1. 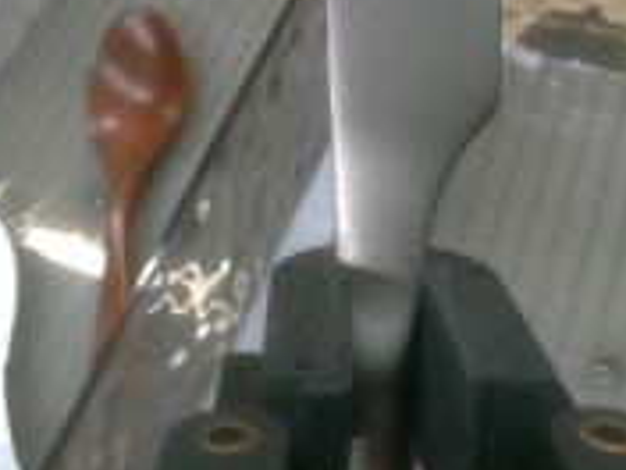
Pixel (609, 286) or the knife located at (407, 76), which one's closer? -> the knife located at (407, 76)
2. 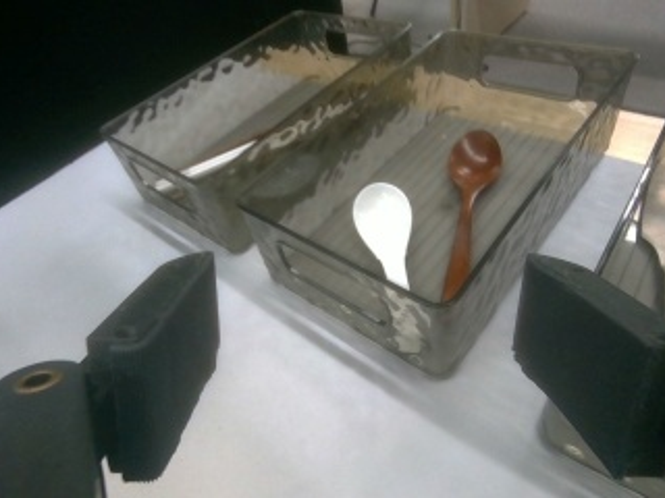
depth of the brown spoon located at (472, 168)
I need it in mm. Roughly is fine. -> 350 mm
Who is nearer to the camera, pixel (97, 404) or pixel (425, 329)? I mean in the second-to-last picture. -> pixel (425, 329)
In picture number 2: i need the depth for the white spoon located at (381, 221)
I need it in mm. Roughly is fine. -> 330 mm
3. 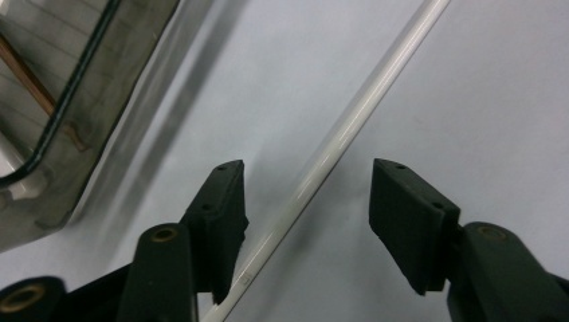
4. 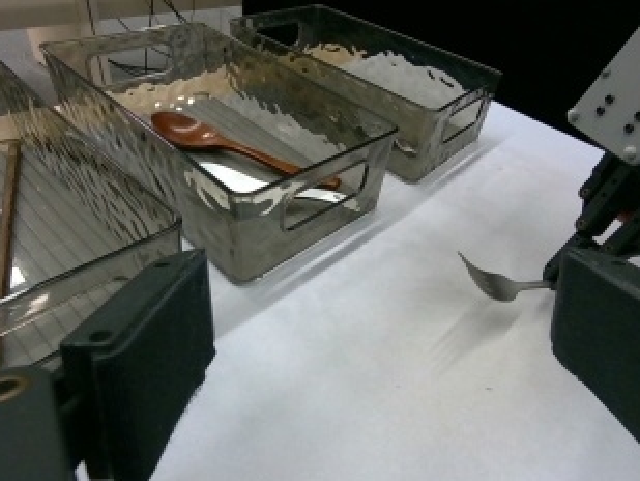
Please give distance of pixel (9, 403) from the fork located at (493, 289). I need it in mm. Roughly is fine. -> 285 mm
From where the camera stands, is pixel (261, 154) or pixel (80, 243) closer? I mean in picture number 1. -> pixel (261, 154)
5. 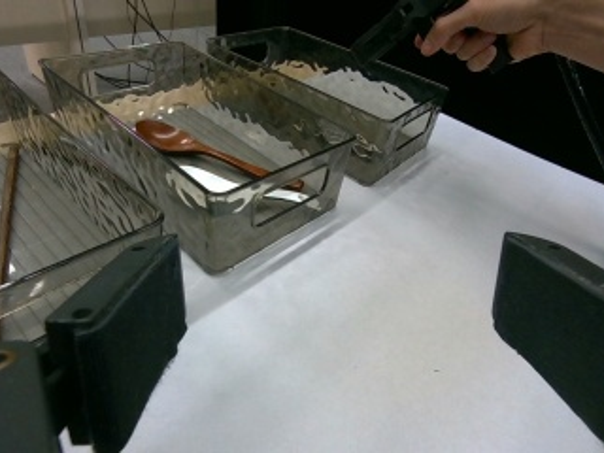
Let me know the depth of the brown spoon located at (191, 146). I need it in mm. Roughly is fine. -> 407 mm
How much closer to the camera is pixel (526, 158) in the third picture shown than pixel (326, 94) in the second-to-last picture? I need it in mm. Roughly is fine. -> 265 mm
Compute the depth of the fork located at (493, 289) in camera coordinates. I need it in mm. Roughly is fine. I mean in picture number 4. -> 297 mm
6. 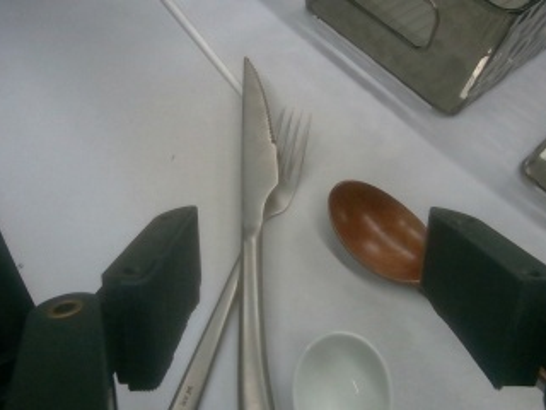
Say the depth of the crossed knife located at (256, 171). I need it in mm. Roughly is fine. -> 207 mm
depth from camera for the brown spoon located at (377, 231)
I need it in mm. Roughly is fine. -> 187 mm
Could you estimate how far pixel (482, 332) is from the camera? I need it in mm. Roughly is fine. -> 75 mm
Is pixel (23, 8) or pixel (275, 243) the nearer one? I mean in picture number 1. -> pixel (275, 243)
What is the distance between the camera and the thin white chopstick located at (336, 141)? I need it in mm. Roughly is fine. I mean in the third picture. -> 116 mm
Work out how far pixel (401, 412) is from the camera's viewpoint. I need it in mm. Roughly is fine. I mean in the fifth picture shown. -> 247 mm
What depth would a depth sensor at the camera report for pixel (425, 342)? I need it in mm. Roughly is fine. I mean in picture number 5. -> 289 mm
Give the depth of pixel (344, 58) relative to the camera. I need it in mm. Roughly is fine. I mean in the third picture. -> 113 mm
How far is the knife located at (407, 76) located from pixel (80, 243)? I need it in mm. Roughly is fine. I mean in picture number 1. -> 231 mm
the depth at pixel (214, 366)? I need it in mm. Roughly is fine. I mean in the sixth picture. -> 176 mm
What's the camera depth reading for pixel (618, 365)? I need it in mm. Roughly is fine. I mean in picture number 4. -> 78 mm
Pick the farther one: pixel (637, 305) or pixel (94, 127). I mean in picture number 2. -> pixel (94, 127)
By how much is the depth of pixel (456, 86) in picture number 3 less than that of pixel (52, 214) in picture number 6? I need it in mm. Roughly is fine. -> 103 mm
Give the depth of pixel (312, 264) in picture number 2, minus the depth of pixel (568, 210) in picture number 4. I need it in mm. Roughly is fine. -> -145 mm
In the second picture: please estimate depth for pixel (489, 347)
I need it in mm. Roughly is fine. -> 270 mm
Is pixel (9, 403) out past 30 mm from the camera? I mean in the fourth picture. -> yes
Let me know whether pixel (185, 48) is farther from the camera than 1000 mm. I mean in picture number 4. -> no
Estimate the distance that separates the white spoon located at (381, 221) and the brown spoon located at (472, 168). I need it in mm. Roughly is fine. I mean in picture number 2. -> 86 mm
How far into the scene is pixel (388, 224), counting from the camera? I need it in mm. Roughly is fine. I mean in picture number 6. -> 188 mm
